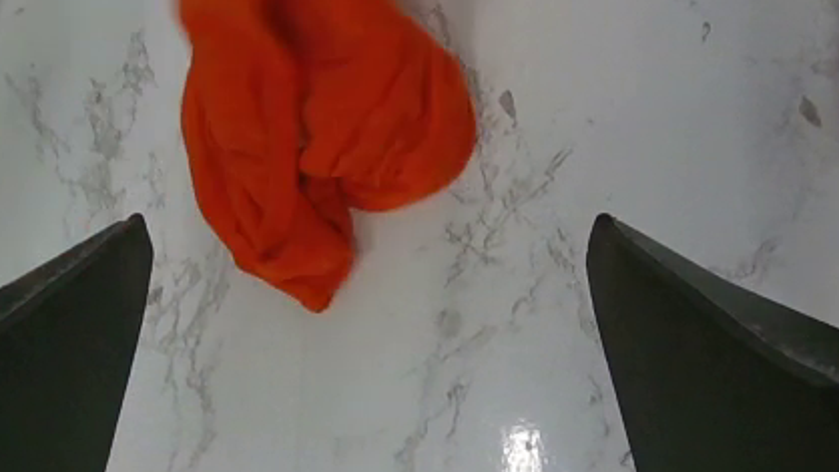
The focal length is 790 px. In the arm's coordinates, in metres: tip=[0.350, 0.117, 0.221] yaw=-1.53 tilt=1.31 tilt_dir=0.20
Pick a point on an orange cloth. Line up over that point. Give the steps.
Orange cloth: at (328, 107)
Going straight down, the gripper lands at: (631, 354)
Offset right in the picture ≈ -0.103 m
Offset up in the picture ≈ 0.106 m
Picture right, in the arm's axes = (cos(yaw), sin(yaw)) = (cos(-1.53), sin(-1.53)) = (0.041, -0.999)
Picture up, in the arm's axes = (-sin(yaw), cos(yaw)) = (0.999, 0.041)
Move = offset right × picture right + offset up × picture up = -0.103 × (0.041, -0.999) + 0.106 × (0.999, 0.041) = (0.102, 0.107) m
Target = tip + move = (0.350, 0.117) + (0.102, 0.107) = (0.452, 0.224) m
Length of the move = √(0.102² + 0.107²) = 0.148 m
Already lined up (within 0.02 m)? 0.148 ≥ 0.02, so no
